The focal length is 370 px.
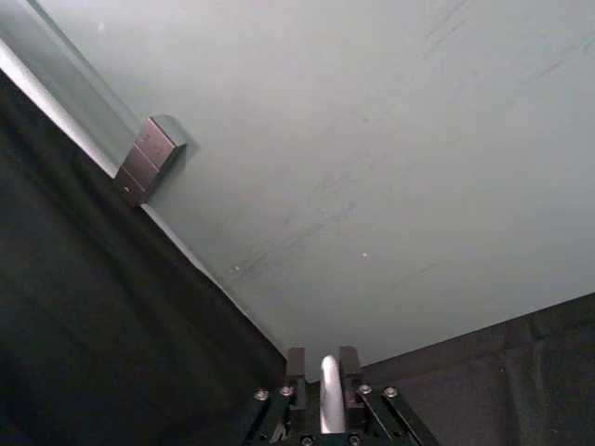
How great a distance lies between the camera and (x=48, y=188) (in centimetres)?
90.8

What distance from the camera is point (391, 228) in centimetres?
71.8

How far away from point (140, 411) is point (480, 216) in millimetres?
872

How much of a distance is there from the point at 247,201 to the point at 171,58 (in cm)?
33.8

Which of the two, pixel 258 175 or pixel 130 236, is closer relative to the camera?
pixel 258 175

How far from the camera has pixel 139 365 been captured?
901 millimetres

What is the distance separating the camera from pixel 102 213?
940 millimetres

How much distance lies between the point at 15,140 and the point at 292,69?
73.2 cm

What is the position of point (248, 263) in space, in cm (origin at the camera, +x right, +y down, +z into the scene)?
(-12.2, 10.1, 92.9)

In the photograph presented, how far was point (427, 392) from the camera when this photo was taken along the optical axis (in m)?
0.360

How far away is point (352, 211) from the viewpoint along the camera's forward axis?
0.737 meters

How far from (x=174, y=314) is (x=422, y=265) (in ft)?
2.102

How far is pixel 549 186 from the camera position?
57.1 centimetres

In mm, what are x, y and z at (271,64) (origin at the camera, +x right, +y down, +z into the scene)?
(-46, -293, 671)

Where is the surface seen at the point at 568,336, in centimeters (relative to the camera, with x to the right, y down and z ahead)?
(22.5, 9.4, 30.1)

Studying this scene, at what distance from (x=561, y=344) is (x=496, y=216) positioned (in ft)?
1.196

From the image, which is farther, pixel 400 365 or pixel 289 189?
pixel 289 189

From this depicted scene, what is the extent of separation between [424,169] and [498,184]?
0.121 m

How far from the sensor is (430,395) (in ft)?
1.162

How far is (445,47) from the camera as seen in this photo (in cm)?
54.8

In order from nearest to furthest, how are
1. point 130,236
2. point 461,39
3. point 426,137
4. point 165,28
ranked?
point 461,39, point 426,137, point 165,28, point 130,236

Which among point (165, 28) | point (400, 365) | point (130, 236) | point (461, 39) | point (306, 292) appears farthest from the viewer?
point (130, 236)

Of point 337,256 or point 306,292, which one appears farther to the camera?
point 306,292
